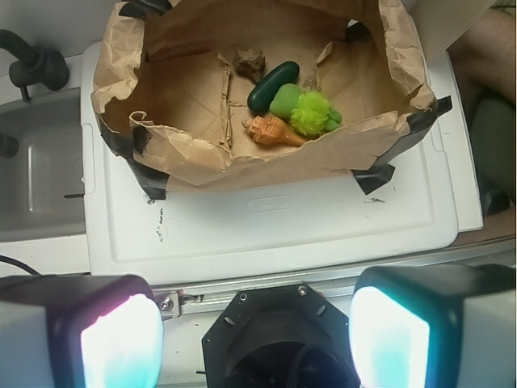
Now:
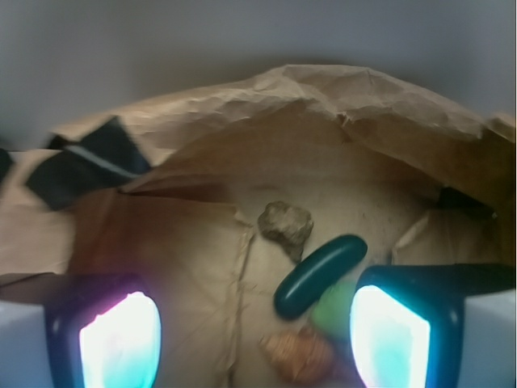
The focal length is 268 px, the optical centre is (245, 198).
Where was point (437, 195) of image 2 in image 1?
[344, 34]
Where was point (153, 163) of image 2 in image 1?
[172, 3]
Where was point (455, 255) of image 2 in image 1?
[357, 68]
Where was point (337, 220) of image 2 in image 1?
[282, 59]
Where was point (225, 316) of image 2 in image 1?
[221, 120]
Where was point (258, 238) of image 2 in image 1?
[234, 76]
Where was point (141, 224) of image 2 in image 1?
[162, 78]
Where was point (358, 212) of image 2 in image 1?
[295, 53]
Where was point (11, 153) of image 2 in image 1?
[63, 57]
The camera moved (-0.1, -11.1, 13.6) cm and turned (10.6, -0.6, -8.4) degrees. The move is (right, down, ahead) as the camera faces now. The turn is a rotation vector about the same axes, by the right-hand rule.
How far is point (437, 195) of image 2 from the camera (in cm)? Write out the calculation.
Same point in image 1: (344, 34)
Lens distortion: too large to triangulate
Estimated depth ≈ 18.8 cm
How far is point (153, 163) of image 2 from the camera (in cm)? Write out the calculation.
Same point in image 1: (172, 3)
Lens distortion: too large to triangulate
Estimated depth ≈ 10.1 cm
